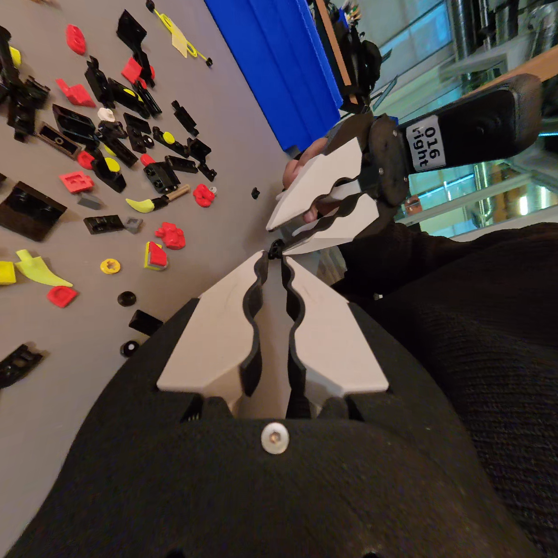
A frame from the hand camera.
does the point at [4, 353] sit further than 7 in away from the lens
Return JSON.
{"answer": false}
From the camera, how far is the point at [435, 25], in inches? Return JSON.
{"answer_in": 167.8}
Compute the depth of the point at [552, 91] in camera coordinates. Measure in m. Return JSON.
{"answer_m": 2.500}
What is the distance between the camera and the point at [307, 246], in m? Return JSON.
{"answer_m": 0.160}
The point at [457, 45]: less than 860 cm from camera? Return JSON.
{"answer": true}
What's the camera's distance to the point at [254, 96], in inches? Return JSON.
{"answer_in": 14.1}
